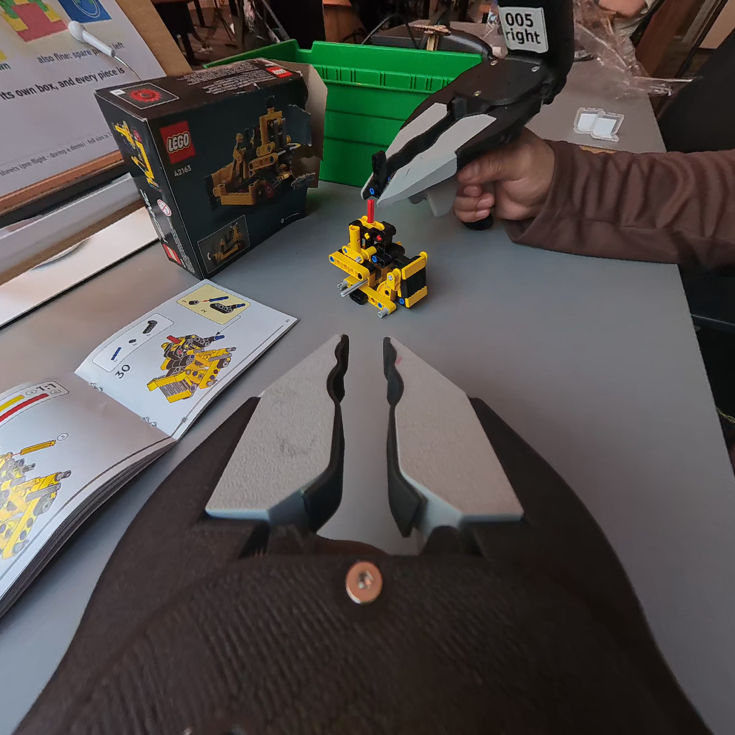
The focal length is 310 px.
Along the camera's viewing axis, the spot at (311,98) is twenty-eight centimetres out.
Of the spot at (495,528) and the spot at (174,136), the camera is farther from the spot at (174,136).
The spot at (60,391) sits nineteen centimetres from the camera.
